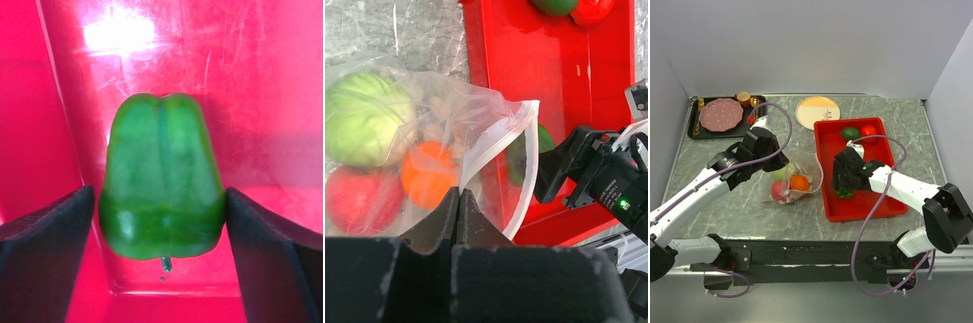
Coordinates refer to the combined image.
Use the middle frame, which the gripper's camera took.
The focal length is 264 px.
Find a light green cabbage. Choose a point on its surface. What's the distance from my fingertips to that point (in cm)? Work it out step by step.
Where the fingertips would meet: pixel (462, 194), depth ≈ 14.9 cm
Light green cabbage: pixel (366, 128), depth ≈ 25.7 cm
Forward = object depth - fingertip depth = 25.7 - 14.9 = 10.8 cm
Right of the fingertips ≈ -9.8 cm
Down from the fingertips ≈ -5.2 cm
Straight-line distance = √(forward² + right² + down²) = √(10.8² + (-9.8)² + (-5.2)²) = 15.5 cm
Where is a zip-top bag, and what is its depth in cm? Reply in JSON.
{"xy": [453, 101], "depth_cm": 35.1}
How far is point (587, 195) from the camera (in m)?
0.299
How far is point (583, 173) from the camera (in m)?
0.294
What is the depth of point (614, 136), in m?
0.268
